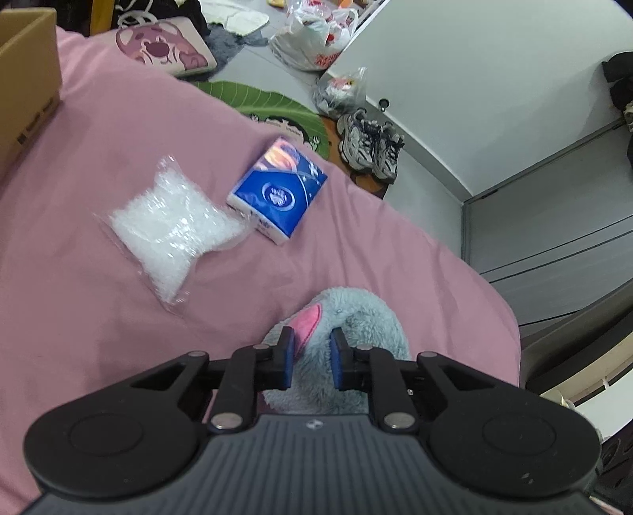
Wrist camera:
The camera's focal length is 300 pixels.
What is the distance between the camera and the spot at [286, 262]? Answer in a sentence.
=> It's 206 mm away.
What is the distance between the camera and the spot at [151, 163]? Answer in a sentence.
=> It's 174 mm away.
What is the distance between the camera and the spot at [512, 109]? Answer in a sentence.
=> It's 794 mm away.
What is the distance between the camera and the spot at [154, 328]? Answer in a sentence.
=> It's 150 mm away.
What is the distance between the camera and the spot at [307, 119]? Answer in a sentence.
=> It's 893 mm away.
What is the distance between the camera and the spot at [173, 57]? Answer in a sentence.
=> It's 604 mm away.
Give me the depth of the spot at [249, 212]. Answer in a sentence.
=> It's 187 mm away.
